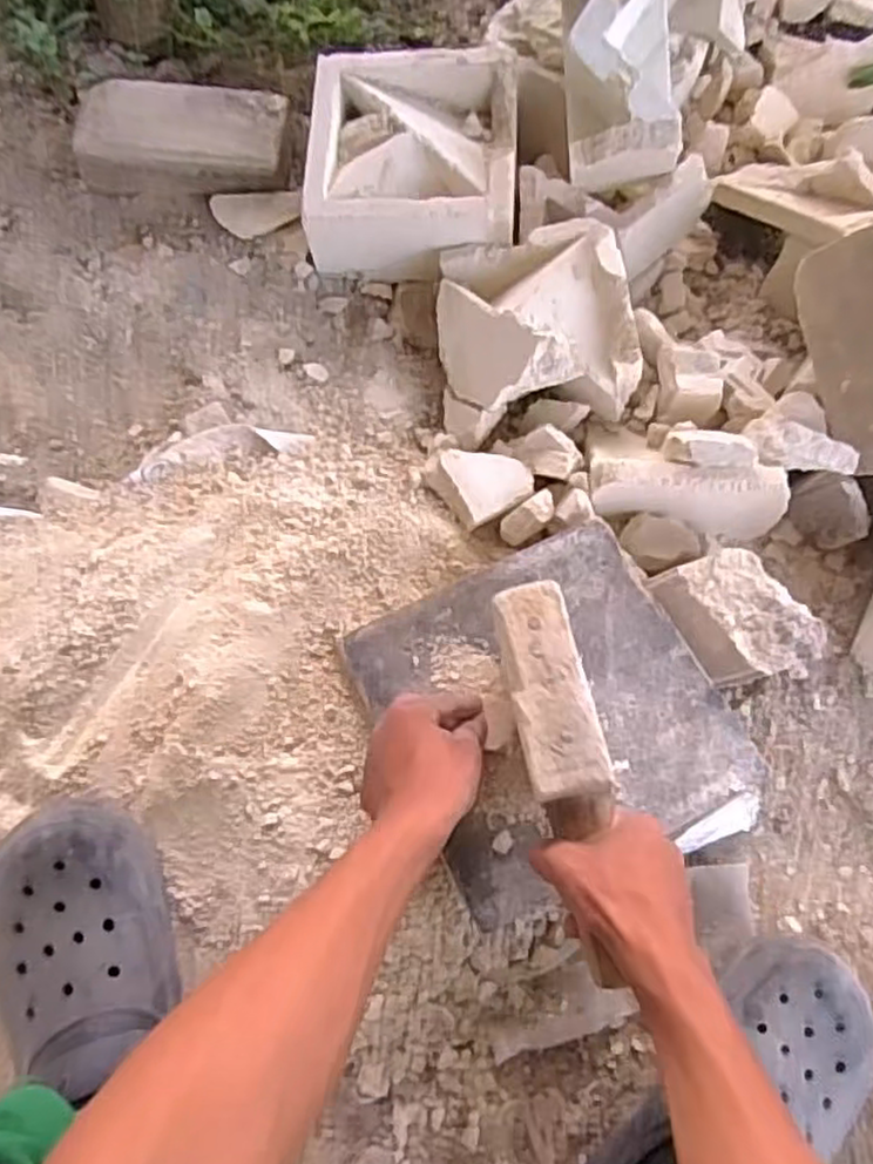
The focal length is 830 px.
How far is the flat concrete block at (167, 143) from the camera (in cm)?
87.5
